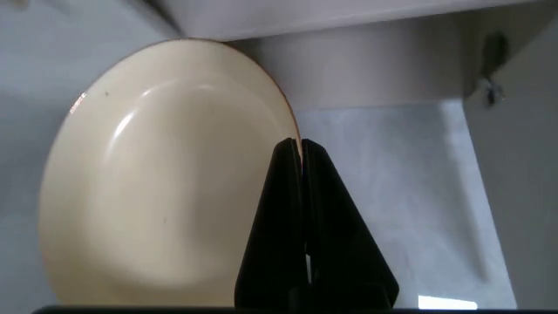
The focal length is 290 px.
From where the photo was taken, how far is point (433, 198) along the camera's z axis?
2.008 feet

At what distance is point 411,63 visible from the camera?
0.547 m

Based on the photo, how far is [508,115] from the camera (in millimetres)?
391

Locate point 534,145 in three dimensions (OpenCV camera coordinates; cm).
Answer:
(31.8, -1.4, 34.9)

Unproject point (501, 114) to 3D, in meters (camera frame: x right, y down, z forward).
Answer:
(0.323, -0.061, 0.407)

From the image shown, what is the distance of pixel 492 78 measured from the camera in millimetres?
420

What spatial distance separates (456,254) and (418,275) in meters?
0.089

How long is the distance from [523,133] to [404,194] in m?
0.289

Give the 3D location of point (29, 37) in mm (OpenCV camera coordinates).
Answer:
(-289, -139, 329)

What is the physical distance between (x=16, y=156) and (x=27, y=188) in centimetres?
6.8

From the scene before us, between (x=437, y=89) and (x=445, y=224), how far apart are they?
0.285m

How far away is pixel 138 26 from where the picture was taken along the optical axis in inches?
12.52

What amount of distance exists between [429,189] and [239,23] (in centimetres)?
52.1

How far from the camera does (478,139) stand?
489 millimetres

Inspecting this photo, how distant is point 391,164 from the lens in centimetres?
64.7

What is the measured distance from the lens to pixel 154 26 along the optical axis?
12.83 inches

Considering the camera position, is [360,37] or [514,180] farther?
[360,37]

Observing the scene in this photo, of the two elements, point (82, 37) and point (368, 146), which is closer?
point (82, 37)

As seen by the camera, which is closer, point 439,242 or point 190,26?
point 190,26

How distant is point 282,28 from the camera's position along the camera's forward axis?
0.321m

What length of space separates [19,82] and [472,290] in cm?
90.4
